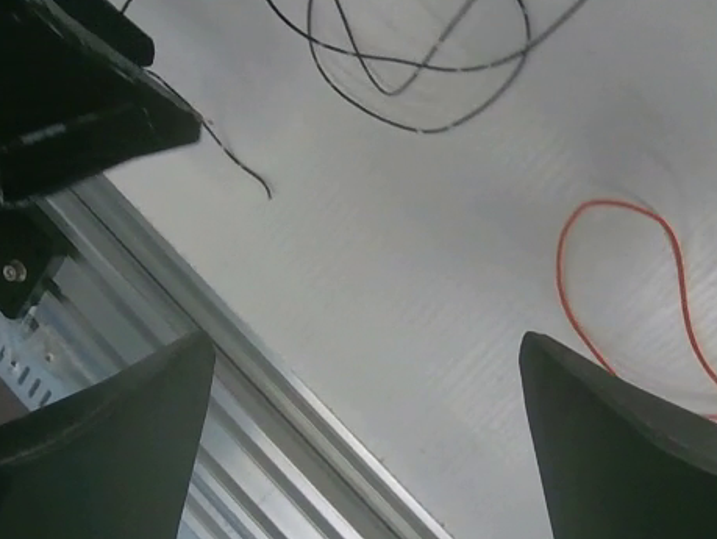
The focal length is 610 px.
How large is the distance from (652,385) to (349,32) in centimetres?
20.8

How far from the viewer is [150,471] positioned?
11.1 centimetres

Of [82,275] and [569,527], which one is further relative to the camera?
[82,275]

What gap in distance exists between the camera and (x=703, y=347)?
0.25 meters

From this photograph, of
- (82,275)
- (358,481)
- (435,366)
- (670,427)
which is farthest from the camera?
(82,275)

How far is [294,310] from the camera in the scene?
0.32m

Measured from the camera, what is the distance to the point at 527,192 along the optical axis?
0.27 metres

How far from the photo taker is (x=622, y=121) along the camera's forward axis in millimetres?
248

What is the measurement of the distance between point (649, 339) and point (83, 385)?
1.062ft

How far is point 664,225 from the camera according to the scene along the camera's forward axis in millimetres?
249

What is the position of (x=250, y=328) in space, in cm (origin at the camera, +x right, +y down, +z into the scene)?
(-5.8, 3.2, 32.9)

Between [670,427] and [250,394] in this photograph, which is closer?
[670,427]

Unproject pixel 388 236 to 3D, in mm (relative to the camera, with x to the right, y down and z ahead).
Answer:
(14, -16, 292)

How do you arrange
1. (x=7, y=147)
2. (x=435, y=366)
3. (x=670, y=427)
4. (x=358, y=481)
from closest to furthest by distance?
1. (x=670, y=427)
2. (x=7, y=147)
3. (x=435, y=366)
4. (x=358, y=481)

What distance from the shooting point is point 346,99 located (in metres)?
0.29

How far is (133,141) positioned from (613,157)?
187 mm

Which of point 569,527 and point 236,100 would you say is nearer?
point 569,527

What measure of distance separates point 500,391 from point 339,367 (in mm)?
82

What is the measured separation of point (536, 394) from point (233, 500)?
0.26 meters

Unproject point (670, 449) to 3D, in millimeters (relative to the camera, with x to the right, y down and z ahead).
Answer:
(42, 24, 80)

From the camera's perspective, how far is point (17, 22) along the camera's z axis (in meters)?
0.16

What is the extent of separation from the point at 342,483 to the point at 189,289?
0.14m

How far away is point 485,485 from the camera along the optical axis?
0.976 feet
